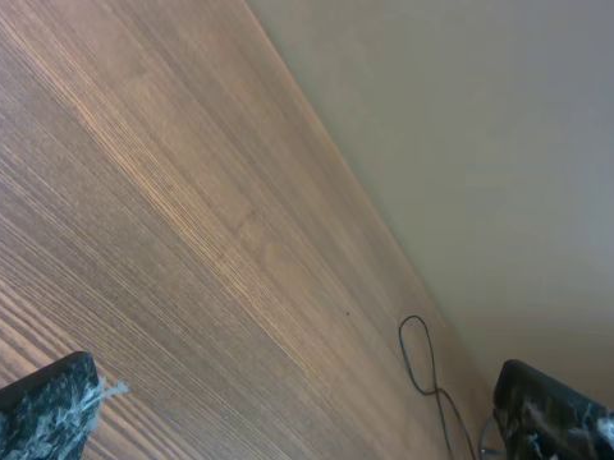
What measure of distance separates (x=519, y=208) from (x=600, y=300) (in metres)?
0.26

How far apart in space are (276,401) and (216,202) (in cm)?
19.1

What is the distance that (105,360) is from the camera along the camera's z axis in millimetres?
258

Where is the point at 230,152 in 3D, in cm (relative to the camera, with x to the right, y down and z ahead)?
(-8.0, -8.1, 43.5)

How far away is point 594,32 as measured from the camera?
0.51m

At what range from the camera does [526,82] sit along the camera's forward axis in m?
0.56

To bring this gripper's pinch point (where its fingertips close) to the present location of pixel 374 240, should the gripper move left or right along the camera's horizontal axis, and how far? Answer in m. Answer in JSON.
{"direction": "right", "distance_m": 0.111}

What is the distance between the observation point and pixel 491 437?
863 mm

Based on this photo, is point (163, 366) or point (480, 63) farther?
point (480, 63)

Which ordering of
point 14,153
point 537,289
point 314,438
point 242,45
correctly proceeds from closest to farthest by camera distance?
point 14,153
point 314,438
point 242,45
point 537,289

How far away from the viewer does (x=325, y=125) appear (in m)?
0.67

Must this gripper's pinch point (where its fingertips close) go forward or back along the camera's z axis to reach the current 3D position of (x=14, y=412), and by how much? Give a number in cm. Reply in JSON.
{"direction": "back", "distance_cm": 2.8}

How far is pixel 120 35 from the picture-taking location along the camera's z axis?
0.36 metres

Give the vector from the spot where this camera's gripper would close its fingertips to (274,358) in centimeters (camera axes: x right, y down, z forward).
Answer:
(-2.9, 8.6, 29.3)

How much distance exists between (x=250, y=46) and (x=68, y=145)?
0.33 m

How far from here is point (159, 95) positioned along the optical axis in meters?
0.37

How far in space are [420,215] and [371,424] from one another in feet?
1.24

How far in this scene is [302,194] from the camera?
1.742 ft

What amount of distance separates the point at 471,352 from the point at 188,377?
0.78 m

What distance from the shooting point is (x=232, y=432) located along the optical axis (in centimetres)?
32.1

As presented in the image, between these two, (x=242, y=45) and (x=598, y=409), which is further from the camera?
(x=242, y=45)

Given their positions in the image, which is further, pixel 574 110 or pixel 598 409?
pixel 574 110

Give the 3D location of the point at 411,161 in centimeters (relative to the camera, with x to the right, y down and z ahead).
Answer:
(16.9, -11.1, 67.7)

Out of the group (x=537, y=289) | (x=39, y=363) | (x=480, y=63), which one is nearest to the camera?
(x=39, y=363)

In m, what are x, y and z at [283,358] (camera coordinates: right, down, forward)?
(-0.023, 0.124, 0.398)

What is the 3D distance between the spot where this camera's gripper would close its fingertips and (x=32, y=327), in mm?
205

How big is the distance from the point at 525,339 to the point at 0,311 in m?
0.91
